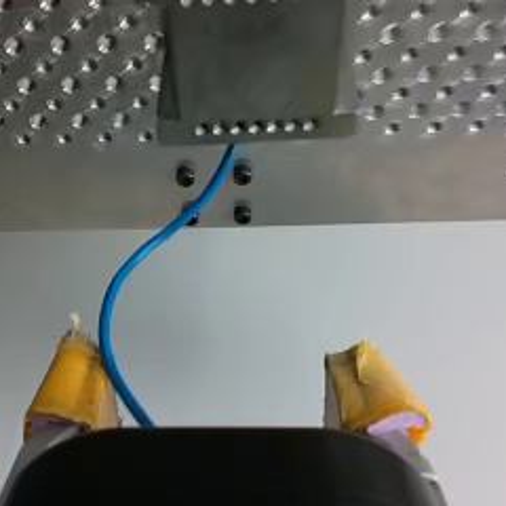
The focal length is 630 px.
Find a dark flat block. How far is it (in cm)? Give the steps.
Position in the image: (251, 68)
Opposite edges: (163, 74), (338, 68)
Apparent span = sqrt((338 - 163)^2 + (74 - 68)^2) = 175 px
Physical span: about 7.8 cm
Depth = focal length * physical span / apparent span = 630 * 7.8 / 175 = 28.1 cm
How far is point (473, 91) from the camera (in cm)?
29.2
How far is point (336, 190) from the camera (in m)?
0.342
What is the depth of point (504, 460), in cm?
71.6
